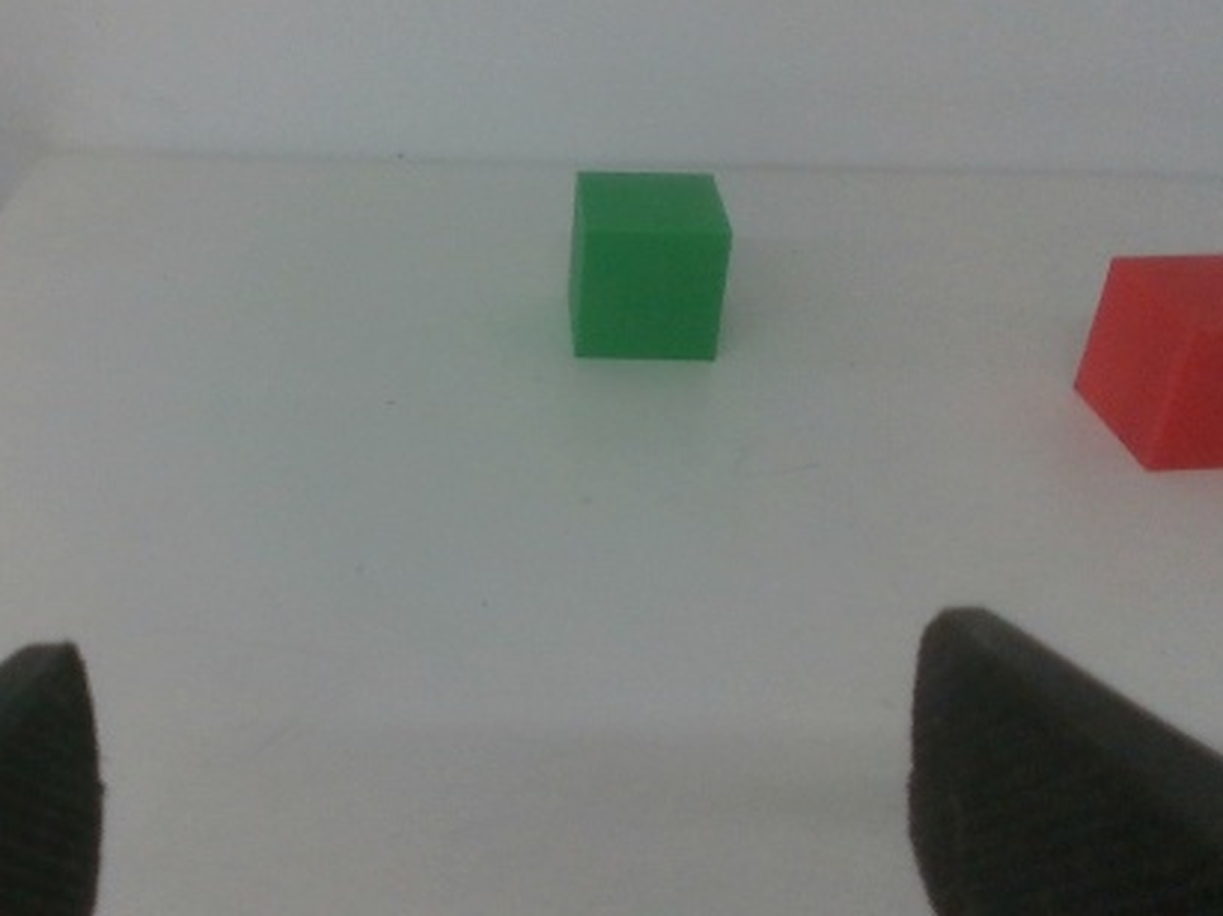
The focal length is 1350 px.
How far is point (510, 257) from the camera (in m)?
0.568
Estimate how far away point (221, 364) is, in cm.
48.4
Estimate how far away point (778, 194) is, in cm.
62.8
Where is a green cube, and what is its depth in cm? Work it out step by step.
Position in the image: (650, 266)
Edge pixels: (648, 356), (652, 172)
Size in the image = sqrt((652 - 648)**2 + (356 - 172)**2) = 184 px
Real size ~ 7.0 cm
Distance = focal length * real size / size in the image = 1350 * 7.0 / 184 = 51.4 cm
